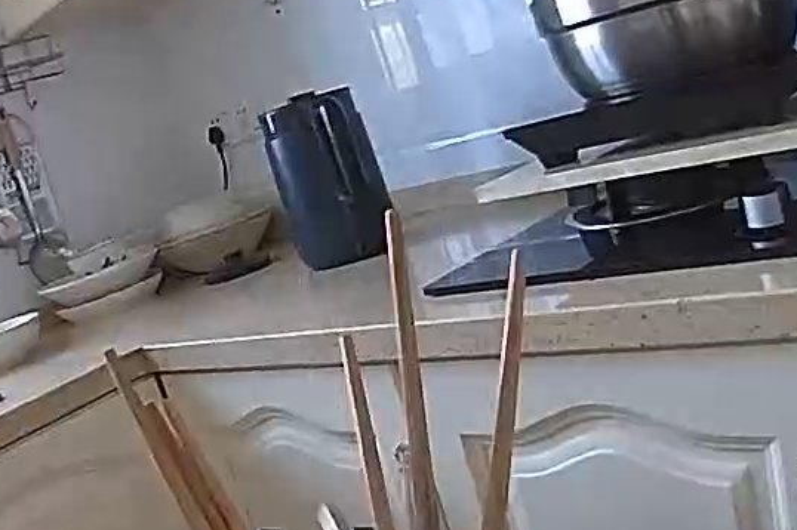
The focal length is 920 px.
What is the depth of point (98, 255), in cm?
156.6
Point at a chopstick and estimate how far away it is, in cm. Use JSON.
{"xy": [502, 425], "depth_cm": 26.9}
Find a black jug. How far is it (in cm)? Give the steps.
Location: (322, 159)
Endpoints: (279, 192), (377, 164)
Size in pixels = √((377 - 279)² + (192 - 164)²) = 102 px
Physical size ≈ 13.7 cm
Depth = focal length × physical size / size in pixels = 920 × 13.7 / 102 = 123.6 cm
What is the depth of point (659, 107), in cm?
76.8
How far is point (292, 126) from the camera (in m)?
1.197
